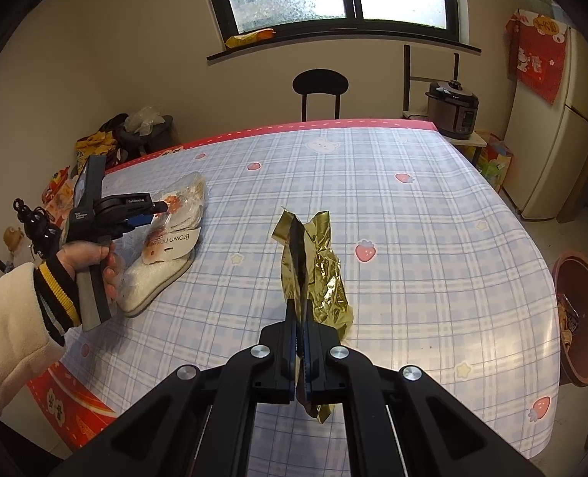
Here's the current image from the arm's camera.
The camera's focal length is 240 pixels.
Let me know the depth of the rice cooker near [452, 105]. Give it in centimetres.
=> 77.5 centimeters
How far does the black chair near [321, 89] lie from the point of view of this shot? Give it in centimetres.
=> 84.0 centimeters
How far back from the lens is the point at [322, 181]? Give it in centimetres.
=> 36.6 centimeters
Estimate the distance between the camera and the point at [346, 335]. Give it in centimetres.
=> 21.5 centimeters
How far is the point at [405, 126] away from the rice cooker near [452, 105]? Give it in centimetres.
=> 68.2 centimeters
How far is the point at [220, 297] to the point at [410, 178]? Give it in centimetres.
=> 32.8 centimeters
